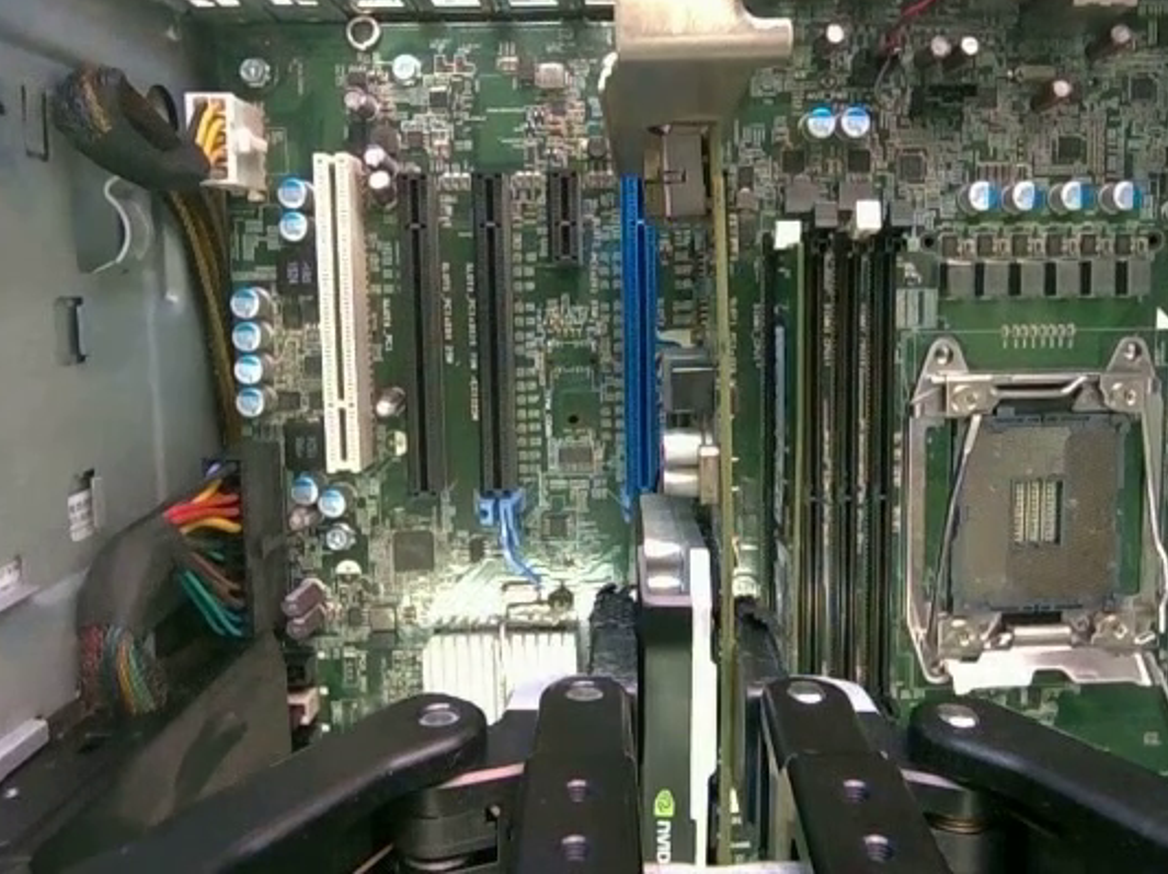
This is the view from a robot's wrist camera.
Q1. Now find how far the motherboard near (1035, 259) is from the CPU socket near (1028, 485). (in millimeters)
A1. I get 66 mm.

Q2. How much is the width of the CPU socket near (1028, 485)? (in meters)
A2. About 0.08 m, judging by the image.

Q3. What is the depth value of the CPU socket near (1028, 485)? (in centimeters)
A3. Maybe 25 cm.

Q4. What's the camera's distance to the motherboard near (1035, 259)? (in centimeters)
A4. Roughly 25 cm from the viewpoint.

